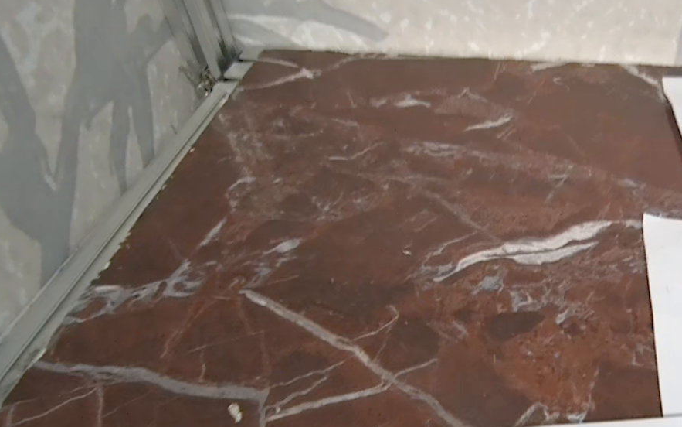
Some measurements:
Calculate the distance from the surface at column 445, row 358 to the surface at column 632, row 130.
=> Around 7.8 in
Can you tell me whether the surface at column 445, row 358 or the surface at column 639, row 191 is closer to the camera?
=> The surface at column 445, row 358
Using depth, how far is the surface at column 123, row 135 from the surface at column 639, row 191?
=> Around 14.2 in
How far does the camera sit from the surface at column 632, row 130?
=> Around 12.1 in
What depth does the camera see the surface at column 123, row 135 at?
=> Around 17.3 in
